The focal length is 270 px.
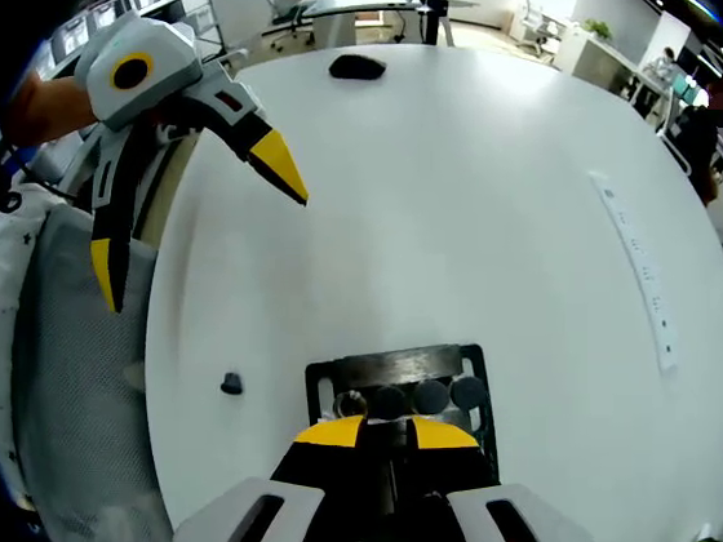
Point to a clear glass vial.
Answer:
(349, 405)

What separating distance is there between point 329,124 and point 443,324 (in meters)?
0.285

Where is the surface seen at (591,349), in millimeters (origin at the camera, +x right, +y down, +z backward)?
(220, 71, -187)

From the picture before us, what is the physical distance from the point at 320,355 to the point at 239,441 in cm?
10.5

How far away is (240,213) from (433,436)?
272 millimetres

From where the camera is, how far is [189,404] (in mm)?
191

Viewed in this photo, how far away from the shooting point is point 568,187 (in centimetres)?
26.9

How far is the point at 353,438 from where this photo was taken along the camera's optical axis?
0.082 meters

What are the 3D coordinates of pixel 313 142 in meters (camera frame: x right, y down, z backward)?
(-0.061, -0.159, -0.310)

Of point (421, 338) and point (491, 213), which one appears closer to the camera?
point (421, 338)

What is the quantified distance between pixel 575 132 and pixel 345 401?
0.530 m

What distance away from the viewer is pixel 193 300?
233 mm

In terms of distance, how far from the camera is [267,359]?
0.206 meters

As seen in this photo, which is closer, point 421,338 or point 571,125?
point 421,338

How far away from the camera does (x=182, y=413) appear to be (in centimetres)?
18.8

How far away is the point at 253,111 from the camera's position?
0.462ft

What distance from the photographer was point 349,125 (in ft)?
1.053

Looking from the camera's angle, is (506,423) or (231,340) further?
(231,340)
